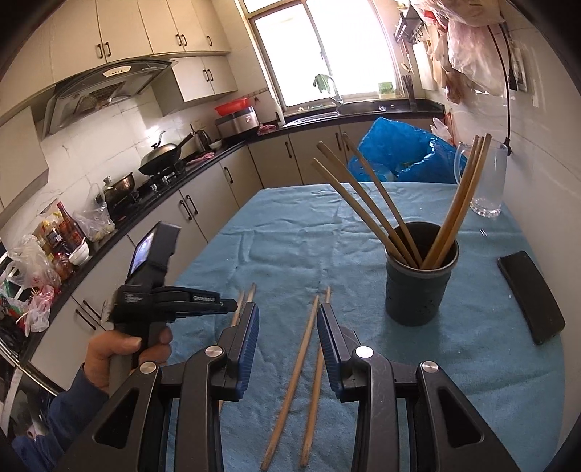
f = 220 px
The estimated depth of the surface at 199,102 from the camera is one hundred sixty centimetres.
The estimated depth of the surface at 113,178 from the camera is one hundred eleven centimetres.
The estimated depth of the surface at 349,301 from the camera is twenty-nine centimetres.
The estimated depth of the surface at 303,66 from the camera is one hundred fifty-one centimetres.
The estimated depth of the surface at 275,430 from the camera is eighteen centimetres.
